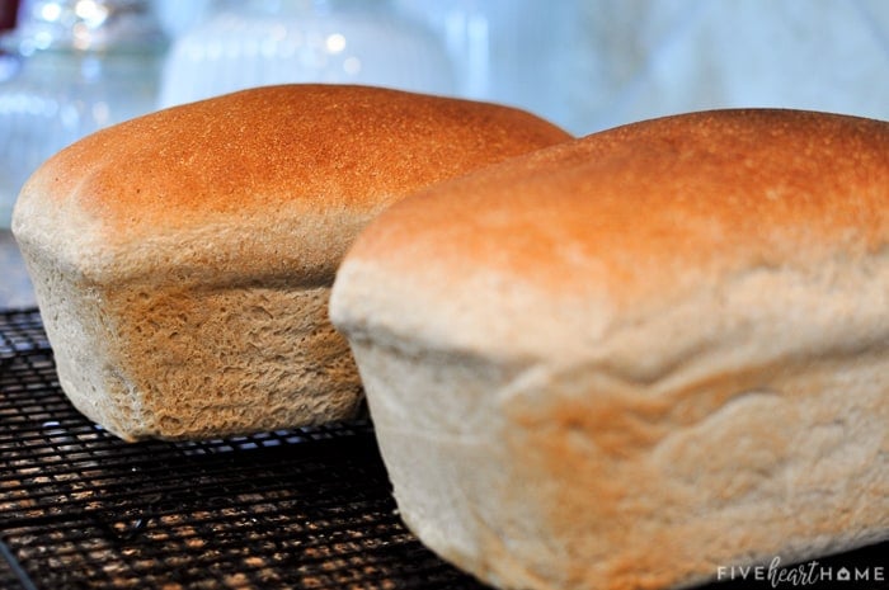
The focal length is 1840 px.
**Question:** Looking at this photo, what's the depth of the loaf of bread at x=230, y=249?
**Answer:** It's roughly 64.5 cm from the lens.

**Question:** To pick up the loaf of bread at x=230, y=249, how wide is it across?
**Answer:** About 12.7 cm.

